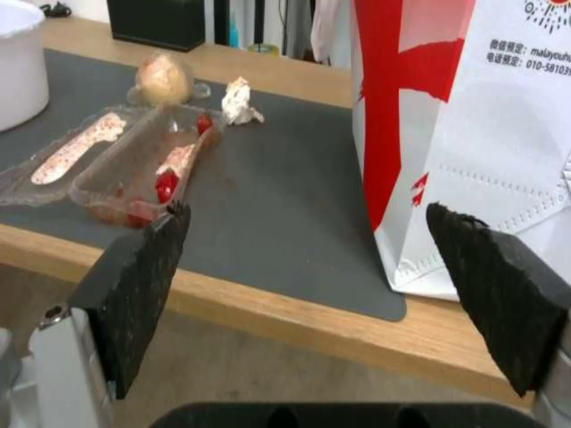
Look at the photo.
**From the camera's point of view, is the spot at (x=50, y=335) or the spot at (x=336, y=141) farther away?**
the spot at (x=336, y=141)

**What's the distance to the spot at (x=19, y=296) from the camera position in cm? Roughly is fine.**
114 centimeters

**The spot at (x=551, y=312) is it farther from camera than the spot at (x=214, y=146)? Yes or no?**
no

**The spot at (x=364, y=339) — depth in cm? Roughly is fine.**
24 centimeters

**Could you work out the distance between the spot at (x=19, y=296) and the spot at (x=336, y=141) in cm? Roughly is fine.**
135 centimeters

